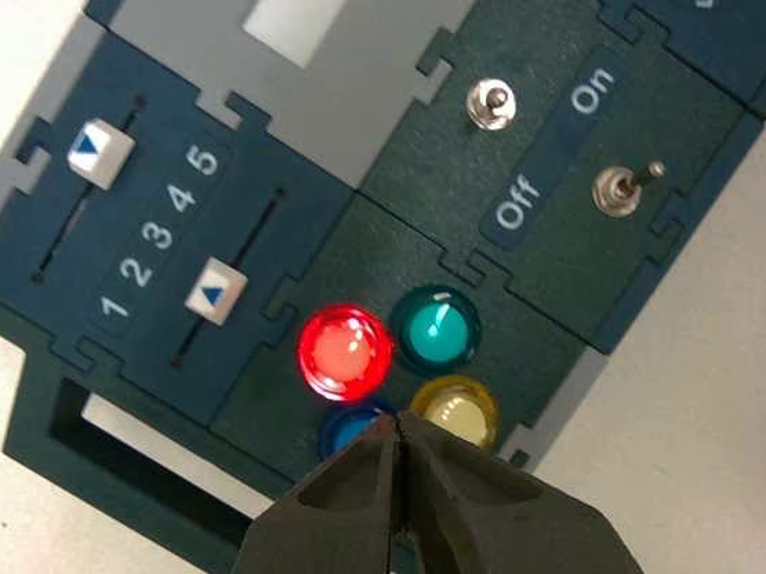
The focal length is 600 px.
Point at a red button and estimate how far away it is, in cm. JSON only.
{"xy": [344, 341], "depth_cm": 20.6}
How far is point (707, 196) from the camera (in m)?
0.21
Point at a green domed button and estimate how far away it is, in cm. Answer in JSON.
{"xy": [438, 324], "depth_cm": 20.5}
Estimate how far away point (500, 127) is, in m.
0.21
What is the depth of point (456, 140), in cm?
20.7
